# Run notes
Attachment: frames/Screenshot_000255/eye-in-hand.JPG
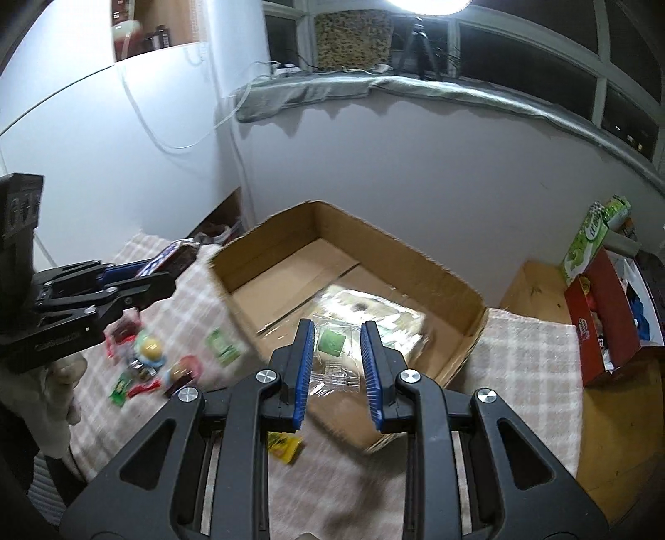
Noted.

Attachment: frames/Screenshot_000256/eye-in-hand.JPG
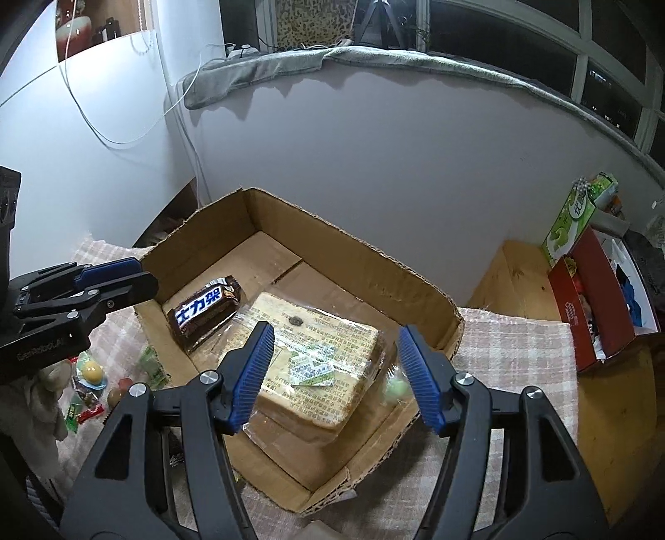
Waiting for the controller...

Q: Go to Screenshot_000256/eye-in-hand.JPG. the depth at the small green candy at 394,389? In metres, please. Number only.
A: 0.178
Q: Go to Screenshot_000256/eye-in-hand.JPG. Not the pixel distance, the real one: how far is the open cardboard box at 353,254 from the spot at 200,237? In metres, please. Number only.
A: 0.166
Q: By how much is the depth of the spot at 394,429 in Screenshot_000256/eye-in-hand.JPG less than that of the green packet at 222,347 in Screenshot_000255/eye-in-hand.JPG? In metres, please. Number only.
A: 0.128
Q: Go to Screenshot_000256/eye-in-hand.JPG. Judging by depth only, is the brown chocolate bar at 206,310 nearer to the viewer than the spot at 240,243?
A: yes
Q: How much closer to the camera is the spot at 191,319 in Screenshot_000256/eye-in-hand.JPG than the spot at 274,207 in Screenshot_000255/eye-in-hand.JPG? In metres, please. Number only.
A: 0.640
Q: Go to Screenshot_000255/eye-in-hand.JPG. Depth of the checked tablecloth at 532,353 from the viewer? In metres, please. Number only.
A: 0.211
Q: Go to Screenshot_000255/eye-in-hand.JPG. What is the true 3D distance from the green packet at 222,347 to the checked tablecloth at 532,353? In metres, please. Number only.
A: 0.349
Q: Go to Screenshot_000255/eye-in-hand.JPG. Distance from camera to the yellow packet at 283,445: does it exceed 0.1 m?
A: yes
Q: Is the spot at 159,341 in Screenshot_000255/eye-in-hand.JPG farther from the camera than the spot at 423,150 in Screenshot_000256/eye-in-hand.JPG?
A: no
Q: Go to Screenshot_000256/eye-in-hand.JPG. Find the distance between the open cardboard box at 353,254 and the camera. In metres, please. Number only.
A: 0.211
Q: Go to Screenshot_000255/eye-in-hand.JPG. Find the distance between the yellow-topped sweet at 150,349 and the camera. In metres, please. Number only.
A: 0.230
